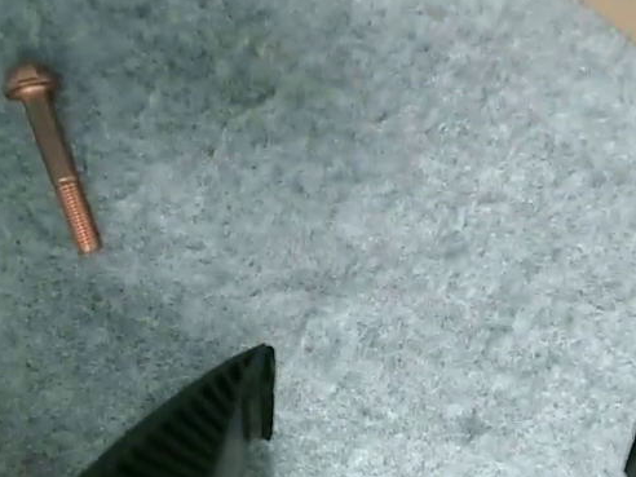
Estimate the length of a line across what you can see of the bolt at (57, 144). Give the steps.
True span ≈ 6.7 cm
Edges: (20, 64), (98, 230)
Span in pixels = √((98 - 20)² + (230 - 64)²) = 183 px
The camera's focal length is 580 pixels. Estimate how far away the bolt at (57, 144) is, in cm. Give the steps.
Distance = focal length · true span / span in pixels = 580 · 6.7 / 183 = 21.2 cm
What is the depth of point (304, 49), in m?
0.235
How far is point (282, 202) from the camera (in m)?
0.235
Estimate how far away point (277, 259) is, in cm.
23.5
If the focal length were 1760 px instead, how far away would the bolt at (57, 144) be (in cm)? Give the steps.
Distance = focal length · true span / span in pixels = 1760 · 6.7 / 183 = 64.4 cm
